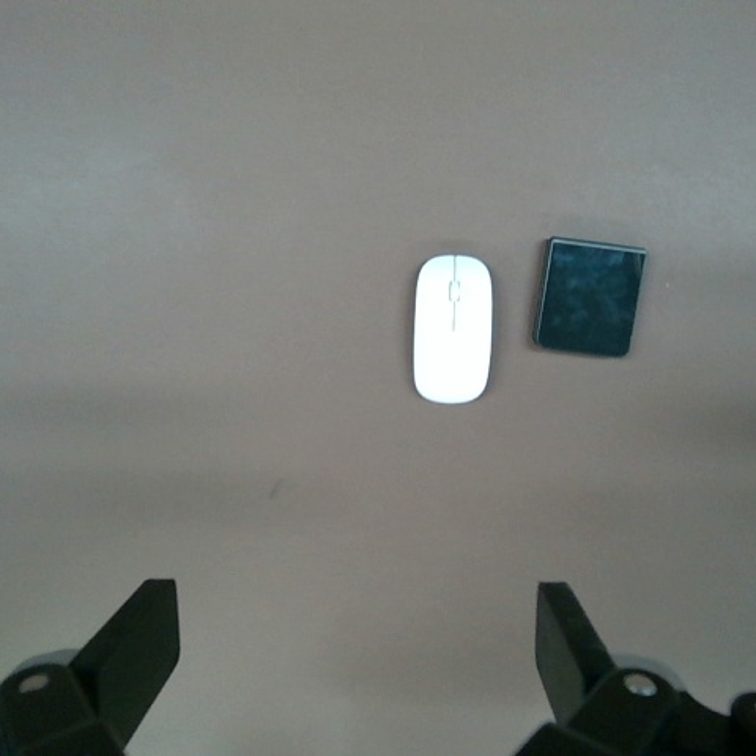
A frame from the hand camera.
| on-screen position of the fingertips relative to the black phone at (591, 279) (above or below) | below |
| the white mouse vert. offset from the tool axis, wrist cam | up: 0.112 m |
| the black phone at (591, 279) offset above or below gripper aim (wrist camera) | up: 0.115 m |
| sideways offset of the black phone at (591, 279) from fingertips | right: 0.156 m |
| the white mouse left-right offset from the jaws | right: 0.054 m |
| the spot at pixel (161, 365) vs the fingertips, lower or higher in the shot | higher |
